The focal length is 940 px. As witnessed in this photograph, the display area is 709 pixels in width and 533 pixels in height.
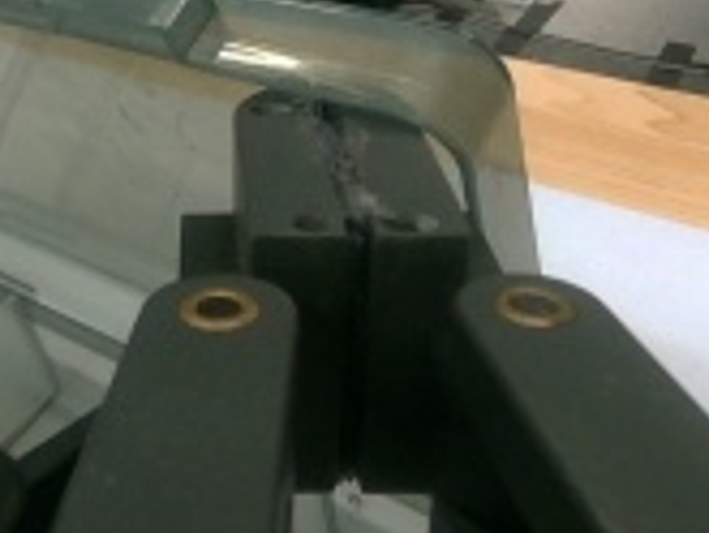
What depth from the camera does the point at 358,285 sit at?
80 millimetres

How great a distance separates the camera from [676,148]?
374mm

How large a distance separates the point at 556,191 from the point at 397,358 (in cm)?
25.6

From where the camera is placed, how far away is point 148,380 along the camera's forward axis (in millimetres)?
65

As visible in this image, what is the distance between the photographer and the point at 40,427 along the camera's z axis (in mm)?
268

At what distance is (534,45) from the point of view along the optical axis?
166.4 centimetres

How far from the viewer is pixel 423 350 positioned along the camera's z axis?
8.1 centimetres

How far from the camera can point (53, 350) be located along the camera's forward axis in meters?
0.261

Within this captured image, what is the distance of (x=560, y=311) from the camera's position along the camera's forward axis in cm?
7.7

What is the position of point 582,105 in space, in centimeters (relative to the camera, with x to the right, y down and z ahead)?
(9.4, -6.8, 39.8)

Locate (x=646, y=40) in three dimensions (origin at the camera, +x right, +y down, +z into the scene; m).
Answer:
(0.498, -0.392, 1.645)

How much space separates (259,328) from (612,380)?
25 mm

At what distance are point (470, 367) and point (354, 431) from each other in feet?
0.055

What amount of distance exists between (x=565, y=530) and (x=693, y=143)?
1.120 ft

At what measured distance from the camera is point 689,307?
28.8 centimetres

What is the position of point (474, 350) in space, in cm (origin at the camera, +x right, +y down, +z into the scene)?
(0.9, 0.6, 7.2)

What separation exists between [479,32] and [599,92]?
1.355m
